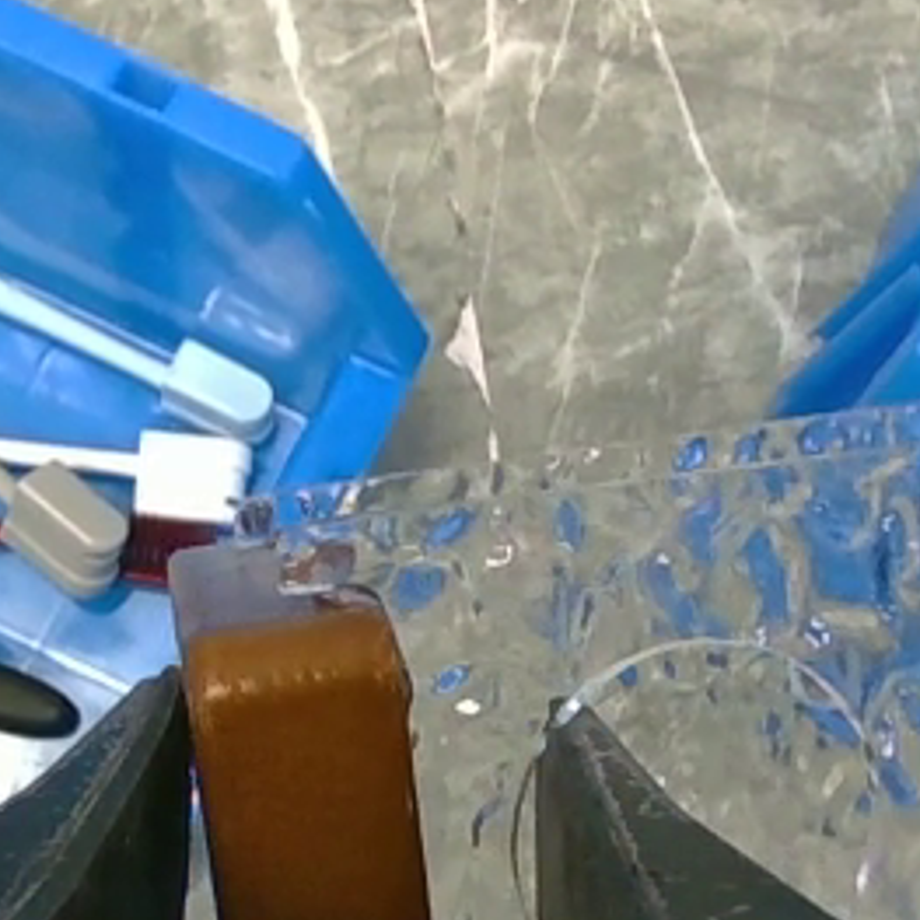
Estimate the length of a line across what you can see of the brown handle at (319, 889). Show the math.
Physical size ≈ 1.8 cm
Edge pixels: (218, 904), (426, 875)
Apparent size = sqrt((426 - 218)^2 + (904 - 875)^2) = 210 px
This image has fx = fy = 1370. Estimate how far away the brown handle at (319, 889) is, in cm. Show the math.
Distance from the camera = focal length * physical size / apparent size = 1370 * 1.8 / 210 = 11.7 cm
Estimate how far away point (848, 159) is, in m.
0.41
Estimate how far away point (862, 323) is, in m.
0.30
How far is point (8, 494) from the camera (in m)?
0.32
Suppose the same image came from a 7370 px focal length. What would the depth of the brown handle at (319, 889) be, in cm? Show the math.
Distance from the camera = focal length * physical size / apparent size = 7370 * 1.8 / 210 = 63.2 cm
